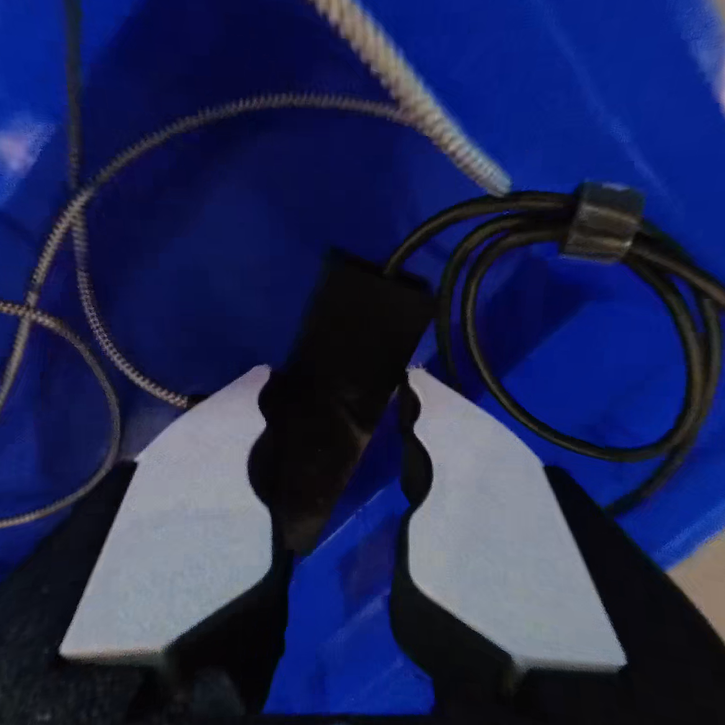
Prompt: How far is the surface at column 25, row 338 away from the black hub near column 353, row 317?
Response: About 12.6 cm.

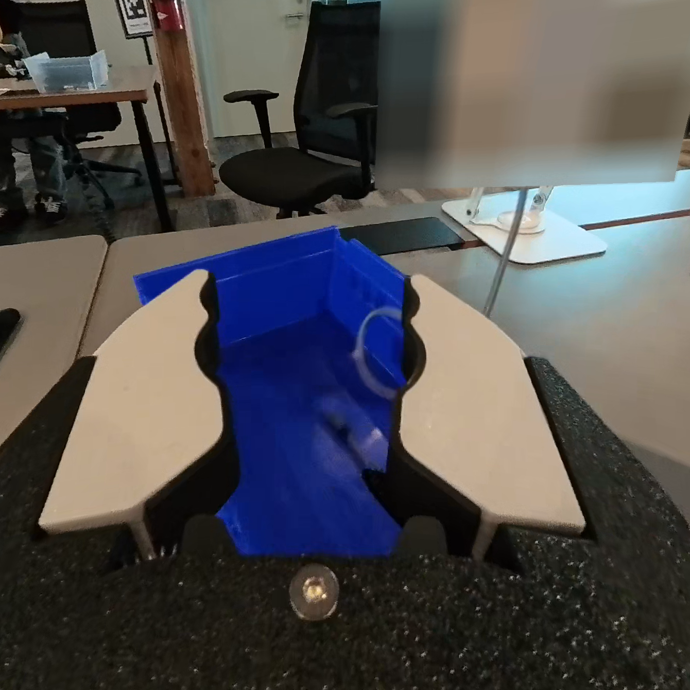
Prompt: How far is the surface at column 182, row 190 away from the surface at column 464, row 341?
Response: About 285.3 cm.

